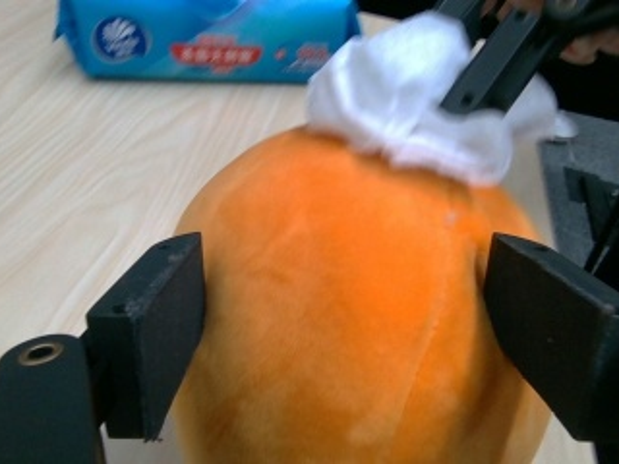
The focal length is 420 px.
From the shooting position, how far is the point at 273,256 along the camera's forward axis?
10.2 cm

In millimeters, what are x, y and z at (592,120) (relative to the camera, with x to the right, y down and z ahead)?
(1076, -423, 1587)

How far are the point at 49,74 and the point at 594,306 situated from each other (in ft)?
1.144

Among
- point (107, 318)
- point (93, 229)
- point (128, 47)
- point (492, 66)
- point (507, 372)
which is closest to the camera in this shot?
point (107, 318)

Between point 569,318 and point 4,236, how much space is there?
0.766ft

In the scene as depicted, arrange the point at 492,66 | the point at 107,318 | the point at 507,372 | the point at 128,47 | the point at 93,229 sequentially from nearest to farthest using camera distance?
the point at 107,318, the point at 507,372, the point at 492,66, the point at 93,229, the point at 128,47

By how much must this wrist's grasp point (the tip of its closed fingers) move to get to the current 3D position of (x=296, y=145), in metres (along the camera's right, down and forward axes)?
(-0.013, -0.032, 0.006)

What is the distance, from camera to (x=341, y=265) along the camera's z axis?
0.096 metres

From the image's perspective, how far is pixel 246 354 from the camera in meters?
0.090

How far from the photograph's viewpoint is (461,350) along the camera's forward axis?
83mm

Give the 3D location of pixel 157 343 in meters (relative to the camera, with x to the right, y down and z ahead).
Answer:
(-0.025, 0.018, 0.069)

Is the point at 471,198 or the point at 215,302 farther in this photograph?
the point at 471,198

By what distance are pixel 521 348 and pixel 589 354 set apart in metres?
0.016

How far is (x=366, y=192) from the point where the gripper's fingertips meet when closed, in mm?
20

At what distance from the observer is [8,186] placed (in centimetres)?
22.4

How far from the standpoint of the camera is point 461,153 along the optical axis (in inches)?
4.16

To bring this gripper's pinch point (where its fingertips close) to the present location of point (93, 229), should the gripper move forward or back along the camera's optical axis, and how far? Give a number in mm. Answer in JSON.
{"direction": "forward", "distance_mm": 98}

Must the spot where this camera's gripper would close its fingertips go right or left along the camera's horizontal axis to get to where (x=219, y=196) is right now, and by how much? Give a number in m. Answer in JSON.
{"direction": "left", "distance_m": 0.032}

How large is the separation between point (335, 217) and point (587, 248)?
1.299 m

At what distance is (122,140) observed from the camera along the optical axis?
25.8cm

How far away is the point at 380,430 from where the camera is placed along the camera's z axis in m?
0.085

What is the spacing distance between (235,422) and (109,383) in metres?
0.028

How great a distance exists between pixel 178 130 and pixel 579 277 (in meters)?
0.249

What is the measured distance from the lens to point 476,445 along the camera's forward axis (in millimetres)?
83

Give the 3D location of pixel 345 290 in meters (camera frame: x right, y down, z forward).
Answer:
(0.008, 0.013, 0.094)

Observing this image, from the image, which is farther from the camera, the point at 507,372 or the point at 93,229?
the point at 93,229

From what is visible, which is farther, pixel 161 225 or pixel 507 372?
pixel 161 225
